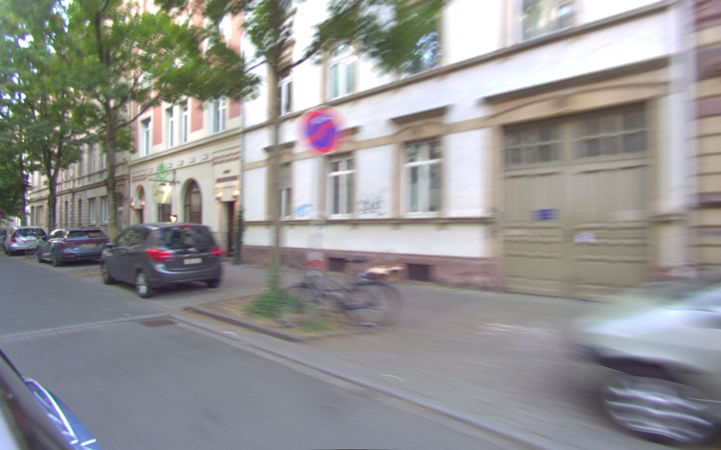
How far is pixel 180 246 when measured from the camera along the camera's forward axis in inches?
316

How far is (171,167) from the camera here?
17967 millimetres

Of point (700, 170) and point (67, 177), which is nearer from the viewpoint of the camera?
point (700, 170)

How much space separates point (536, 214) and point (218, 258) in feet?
22.8

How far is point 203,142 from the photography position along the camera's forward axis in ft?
51.1

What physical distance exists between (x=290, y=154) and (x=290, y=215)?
191cm

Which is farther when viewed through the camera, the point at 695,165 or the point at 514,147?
the point at 514,147

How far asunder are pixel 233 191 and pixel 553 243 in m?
11.2

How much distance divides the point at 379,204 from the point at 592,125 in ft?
16.4

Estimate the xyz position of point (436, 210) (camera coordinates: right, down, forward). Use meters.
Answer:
(2.04, -0.32, 9.31)

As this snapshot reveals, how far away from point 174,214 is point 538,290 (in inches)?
632

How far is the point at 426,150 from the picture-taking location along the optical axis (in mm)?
9269

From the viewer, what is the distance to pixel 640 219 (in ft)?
20.9

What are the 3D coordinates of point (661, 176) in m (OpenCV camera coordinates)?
(4.93, -0.74, 6.03)

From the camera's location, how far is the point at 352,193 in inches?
438

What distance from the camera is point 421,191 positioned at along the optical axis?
917 cm

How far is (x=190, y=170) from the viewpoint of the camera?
1667 centimetres

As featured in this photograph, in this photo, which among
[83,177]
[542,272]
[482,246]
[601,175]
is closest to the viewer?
[601,175]

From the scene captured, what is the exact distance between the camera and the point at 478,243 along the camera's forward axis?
7973 mm

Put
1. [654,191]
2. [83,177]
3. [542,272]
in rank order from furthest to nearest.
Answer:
[83,177], [542,272], [654,191]

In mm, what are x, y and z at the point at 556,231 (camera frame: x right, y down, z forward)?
(3874, 144, 7190)

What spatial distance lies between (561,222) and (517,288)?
154 centimetres

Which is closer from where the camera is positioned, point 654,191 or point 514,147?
point 654,191
